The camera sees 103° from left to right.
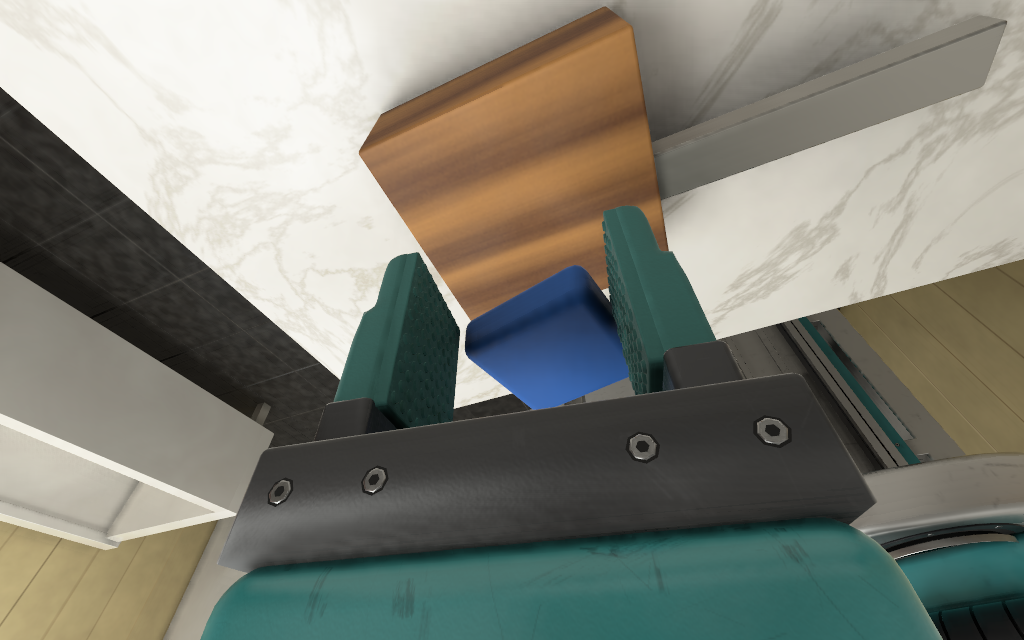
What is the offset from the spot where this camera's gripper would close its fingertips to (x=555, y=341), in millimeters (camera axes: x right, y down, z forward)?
(11, 20, 4)

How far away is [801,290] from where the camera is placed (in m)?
0.357

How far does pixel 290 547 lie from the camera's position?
0.208 ft

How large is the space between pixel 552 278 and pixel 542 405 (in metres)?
0.055

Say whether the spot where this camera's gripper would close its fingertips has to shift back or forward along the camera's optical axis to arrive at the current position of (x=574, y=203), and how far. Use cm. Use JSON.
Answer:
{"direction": "forward", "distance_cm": 9.8}

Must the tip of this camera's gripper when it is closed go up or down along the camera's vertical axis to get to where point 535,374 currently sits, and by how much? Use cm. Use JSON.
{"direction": "down", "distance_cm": 3.3}

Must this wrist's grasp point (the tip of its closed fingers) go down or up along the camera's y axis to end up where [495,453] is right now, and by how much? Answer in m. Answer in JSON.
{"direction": "down", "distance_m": 0.035}

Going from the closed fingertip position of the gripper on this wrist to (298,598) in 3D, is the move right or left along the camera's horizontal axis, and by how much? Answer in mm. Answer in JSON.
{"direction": "left", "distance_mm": 33}

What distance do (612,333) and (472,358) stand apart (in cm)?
4.8

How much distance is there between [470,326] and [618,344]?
5.2cm

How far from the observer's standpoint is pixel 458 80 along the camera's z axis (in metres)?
0.226

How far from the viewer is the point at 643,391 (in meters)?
0.089

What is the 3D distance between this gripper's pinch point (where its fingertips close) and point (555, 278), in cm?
1.1

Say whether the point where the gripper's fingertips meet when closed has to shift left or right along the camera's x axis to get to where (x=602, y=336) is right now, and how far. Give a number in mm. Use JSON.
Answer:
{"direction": "right", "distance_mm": 27}

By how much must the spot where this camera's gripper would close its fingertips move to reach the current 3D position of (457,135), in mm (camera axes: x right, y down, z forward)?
(-30, -78, 70)

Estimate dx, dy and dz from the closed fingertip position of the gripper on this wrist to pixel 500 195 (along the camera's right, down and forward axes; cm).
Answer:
(-0.9, -5.5, 9.3)

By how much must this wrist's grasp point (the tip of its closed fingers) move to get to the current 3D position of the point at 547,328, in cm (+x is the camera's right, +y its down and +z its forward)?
(0.8, 1.6, -0.1)

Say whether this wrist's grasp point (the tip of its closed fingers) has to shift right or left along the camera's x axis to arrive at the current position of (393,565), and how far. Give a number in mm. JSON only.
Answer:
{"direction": "left", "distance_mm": 20}

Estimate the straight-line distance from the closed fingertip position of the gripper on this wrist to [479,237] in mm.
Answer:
119

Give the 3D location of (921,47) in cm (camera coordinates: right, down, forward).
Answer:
(19.4, -12.9, 19.3)
